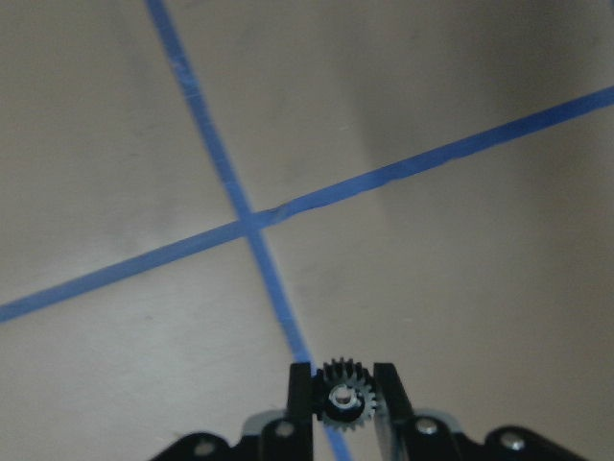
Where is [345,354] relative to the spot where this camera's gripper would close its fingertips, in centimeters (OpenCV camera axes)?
(1.1, 2.0, 11.8)

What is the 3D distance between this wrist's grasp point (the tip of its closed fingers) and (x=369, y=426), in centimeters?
14.8

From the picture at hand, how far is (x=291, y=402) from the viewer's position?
130 millimetres

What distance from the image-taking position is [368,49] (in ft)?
0.805

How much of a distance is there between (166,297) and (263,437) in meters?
0.174

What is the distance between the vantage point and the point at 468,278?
27.1 cm

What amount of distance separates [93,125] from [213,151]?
0.222 ft

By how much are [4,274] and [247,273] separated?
143 millimetres

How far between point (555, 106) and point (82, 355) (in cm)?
31.7

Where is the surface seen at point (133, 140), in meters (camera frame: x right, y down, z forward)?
(-0.098, -0.050, 0.251)

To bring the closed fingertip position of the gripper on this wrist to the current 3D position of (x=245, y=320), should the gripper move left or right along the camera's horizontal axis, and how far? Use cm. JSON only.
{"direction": "left", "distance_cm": 5.1}

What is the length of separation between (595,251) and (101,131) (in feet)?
0.981

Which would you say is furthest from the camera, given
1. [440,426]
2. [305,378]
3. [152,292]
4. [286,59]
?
[152,292]

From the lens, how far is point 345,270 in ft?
0.880

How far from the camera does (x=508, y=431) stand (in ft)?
0.347

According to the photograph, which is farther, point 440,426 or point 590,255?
point 590,255

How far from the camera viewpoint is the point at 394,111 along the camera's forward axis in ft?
0.826

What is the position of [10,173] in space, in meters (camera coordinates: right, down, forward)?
(-0.170, -0.032, 0.252)

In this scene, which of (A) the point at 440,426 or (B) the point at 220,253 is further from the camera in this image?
(B) the point at 220,253

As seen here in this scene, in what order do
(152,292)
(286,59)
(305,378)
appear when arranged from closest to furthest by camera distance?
(305,378) < (286,59) < (152,292)

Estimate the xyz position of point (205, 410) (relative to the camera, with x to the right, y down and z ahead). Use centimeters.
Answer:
(-6.5, 11.4, 28.3)

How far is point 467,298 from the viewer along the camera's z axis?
0.274 m

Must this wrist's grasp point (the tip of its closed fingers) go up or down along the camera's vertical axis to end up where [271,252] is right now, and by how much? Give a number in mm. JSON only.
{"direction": "up", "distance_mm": 45}

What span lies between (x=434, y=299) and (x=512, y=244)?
0.187ft

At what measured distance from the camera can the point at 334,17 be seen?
24.2 centimetres

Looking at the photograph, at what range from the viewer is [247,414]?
0.284 meters

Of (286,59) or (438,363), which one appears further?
(438,363)
